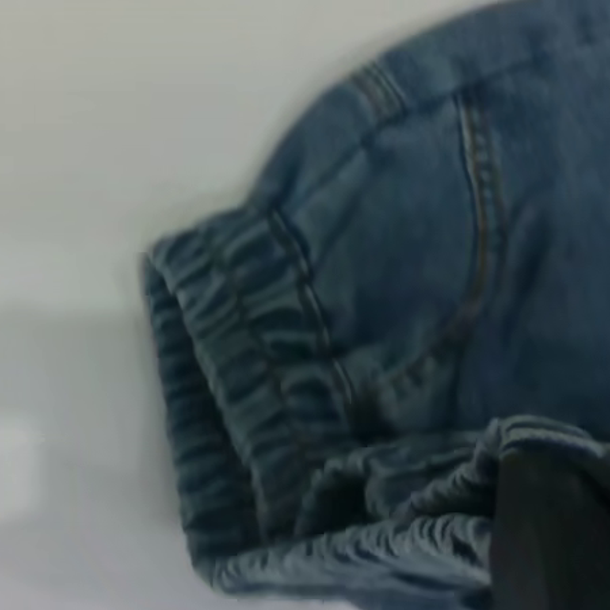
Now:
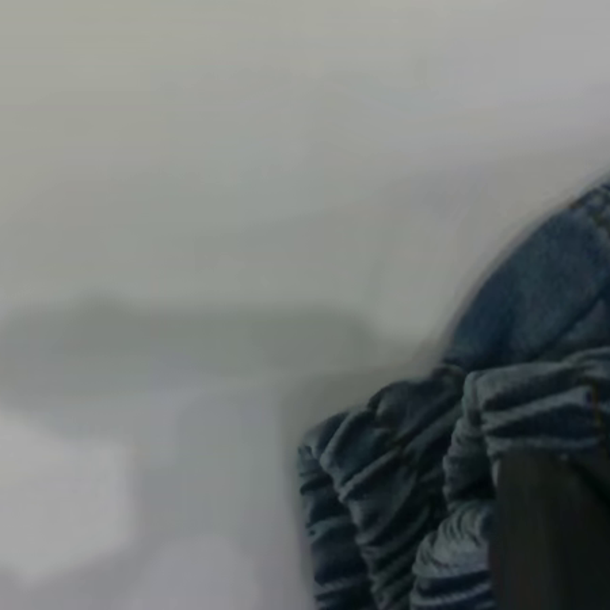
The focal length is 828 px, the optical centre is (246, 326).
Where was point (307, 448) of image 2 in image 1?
[146, 256]
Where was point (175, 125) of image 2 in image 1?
[40, 18]
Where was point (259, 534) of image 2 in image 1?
[116, 329]
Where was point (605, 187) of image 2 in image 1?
[371, 64]
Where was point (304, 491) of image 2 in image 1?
[147, 293]
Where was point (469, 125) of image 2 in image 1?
[271, 21]
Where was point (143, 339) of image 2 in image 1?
[20, 184]
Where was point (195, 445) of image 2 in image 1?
[65, 264]
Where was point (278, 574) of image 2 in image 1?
[131, 357]
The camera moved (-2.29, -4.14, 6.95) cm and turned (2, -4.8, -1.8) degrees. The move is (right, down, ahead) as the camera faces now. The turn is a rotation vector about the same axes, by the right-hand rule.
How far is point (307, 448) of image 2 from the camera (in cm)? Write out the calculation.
In image 1: (146, 256)
Lens distortion: small
Without the rotation = (146, 256) rotated by (-2, 4.8, 1.8) degrees = (218, 283)
Disparity in y = 283 - 448 = -165 px
Pixels from centre = 283 - 326 = -43 px
Depth = (focal length * move down - pixels from centre * move ahead) / disparity = (828 * (-4.14) - (-43) * 6.95) / (-165) = (-3427.92 - (-298.85)) / (-165) = -3129.07 / (-165) = 19.0 cm
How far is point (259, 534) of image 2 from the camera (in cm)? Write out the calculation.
In image 1: (116, 329)
Lens distortion: small
Without the rotation = (116, 329) rotated by (-2, 4.8, 1.8) degrees = (186, 355)
Disparity in y = 355 - 534 = -179 px
Pixels from centre = 355 - 326 = 29 px
Depth = (focal length * move down - pixels from centre * move ahead) / disparity = (828 * (-4.14) - 29 * 6.95) / (-179) = (-3427.92 - 201.55) / (-179) = -3629.47 / (-179) = 20.3 cm
